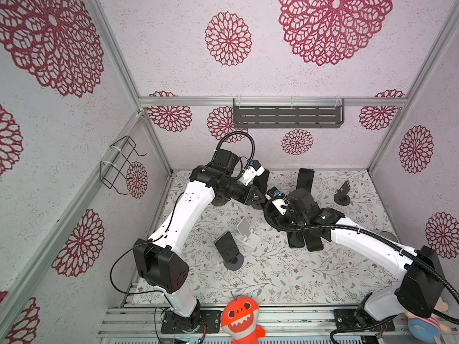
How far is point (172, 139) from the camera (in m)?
1.122
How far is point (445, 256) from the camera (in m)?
0.793
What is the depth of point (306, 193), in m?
0.602
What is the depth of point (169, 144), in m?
1.146
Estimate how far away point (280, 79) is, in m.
0.894
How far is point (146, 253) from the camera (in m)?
0.473
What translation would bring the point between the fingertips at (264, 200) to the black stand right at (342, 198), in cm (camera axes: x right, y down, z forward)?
39.7, 0.4, 32.1
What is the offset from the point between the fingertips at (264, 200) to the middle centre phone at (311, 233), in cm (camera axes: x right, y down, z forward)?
13.2, 8.7, -15.4
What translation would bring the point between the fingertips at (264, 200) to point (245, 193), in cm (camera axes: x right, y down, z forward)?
-5.9, -2.6, -8.1
